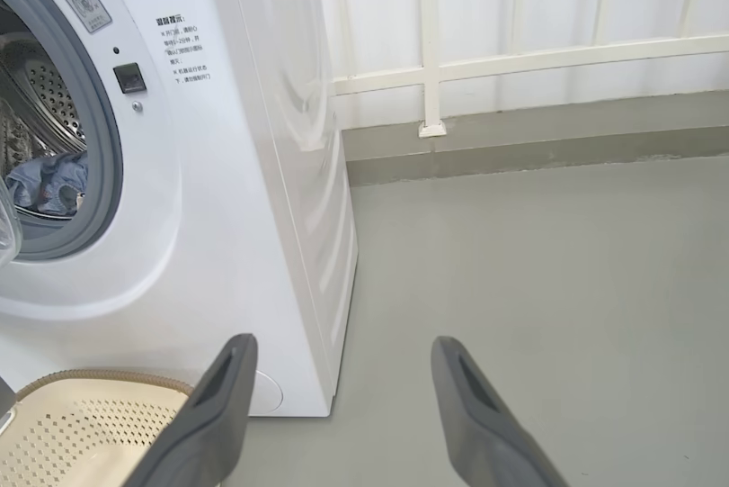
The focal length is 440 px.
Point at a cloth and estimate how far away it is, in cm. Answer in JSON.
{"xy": [45, 180], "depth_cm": 52.9}
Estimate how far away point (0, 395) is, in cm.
27.2
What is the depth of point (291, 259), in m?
0.444
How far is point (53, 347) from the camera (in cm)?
55.8
